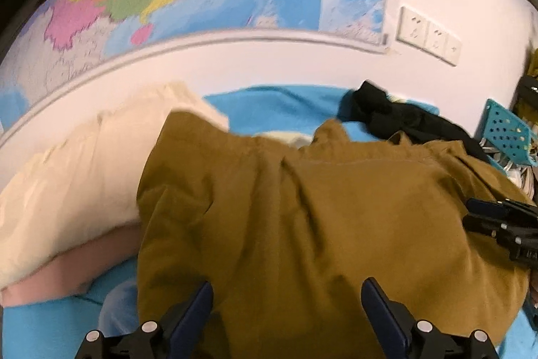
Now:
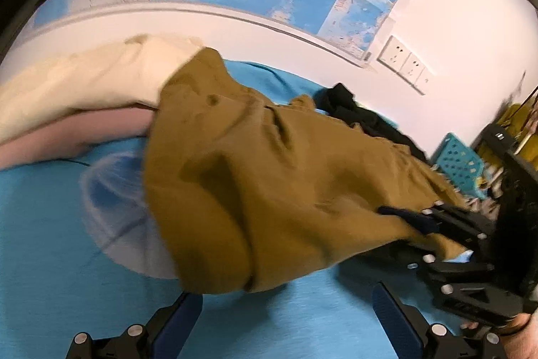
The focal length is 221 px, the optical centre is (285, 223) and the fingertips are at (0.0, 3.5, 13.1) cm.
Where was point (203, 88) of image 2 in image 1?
[189, 175]
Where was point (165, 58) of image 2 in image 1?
[129, 148]
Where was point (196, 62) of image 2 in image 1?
[167, 142]
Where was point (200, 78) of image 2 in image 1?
[181, 161]
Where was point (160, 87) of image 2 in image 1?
[135, 197]
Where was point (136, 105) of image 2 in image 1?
[116, 229]
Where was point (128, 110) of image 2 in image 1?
[112, 236]
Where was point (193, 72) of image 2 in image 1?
[168, 158]
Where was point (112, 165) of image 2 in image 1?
[121, 302]
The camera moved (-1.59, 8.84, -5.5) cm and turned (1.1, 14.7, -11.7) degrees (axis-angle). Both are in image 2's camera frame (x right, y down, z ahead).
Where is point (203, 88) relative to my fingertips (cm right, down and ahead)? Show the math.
Match in image 1: (189, 175)
Lens distortion: too large to triangulate
Estimated depth ≈ 18.8 cm
Right of the camera ≈ -8.6 cm
Down from the camera ≈ -14.0 cm
Offset = (right, down, depth) − fingertips = (-8.6, -14.0, 18.8) − (0.0, 3.5, 13.1) = (-8.6, -17.5, 5.7) cm
If I closed now, would that point be between the fingertips? no
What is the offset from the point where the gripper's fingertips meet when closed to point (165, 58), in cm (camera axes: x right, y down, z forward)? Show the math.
Match in image 1: (129, 148)
Lens distortion: too large to triangulate
Estimated depth ≈ 16.1 cm
Right of the camera ≈ -12.9 cm
Down from the camera ≈ -17.6 cm
Offset = (right, down, depth) − fingertips = (-12.9, -17.6, 16.1) − (0.0, 3.5, 13.1) = (-12.9, -21.1, 3.0) cm
If I closed now, would that point be between the fingertips? no
